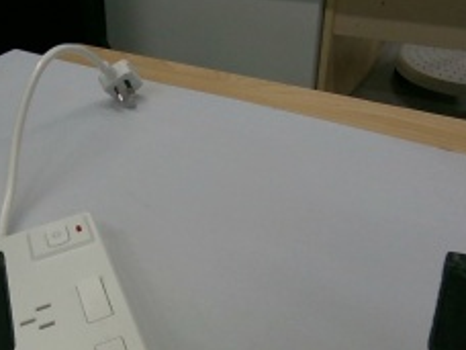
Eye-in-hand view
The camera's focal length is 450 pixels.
will need to grip the plug at (121, 80), how wide is it
Measure in cm.
=> 3.6 centimeters
Tell me the distance from the viewpoint to the plug at (121, 80). Measure in cm.
=> 43.2 centimeters
